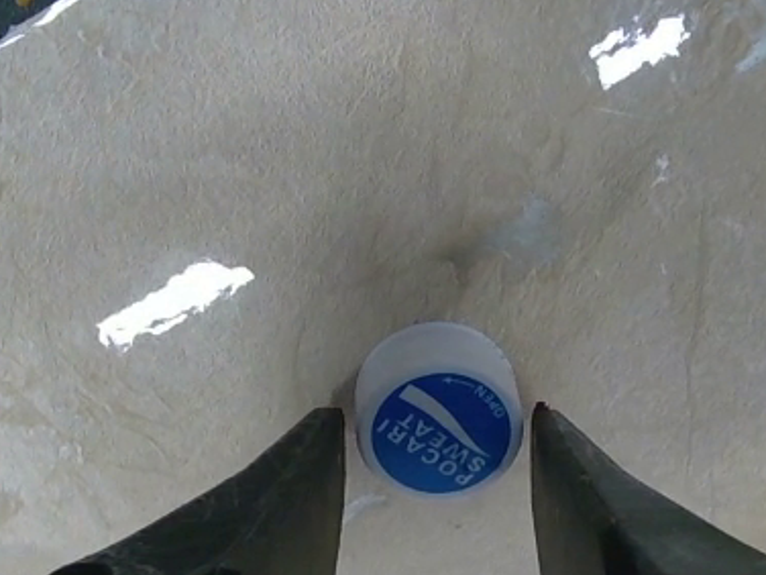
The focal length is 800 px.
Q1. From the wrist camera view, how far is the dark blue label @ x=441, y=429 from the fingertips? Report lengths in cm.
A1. 1.3 cm

